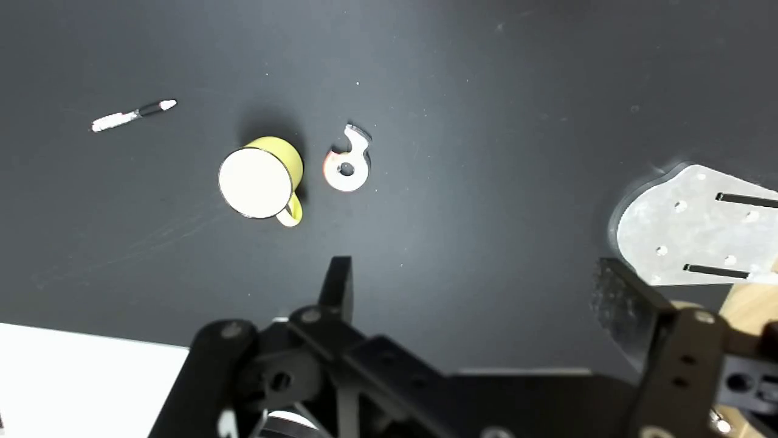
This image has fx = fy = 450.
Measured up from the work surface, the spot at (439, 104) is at 0 cm.
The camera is 61 cm above the work surface.
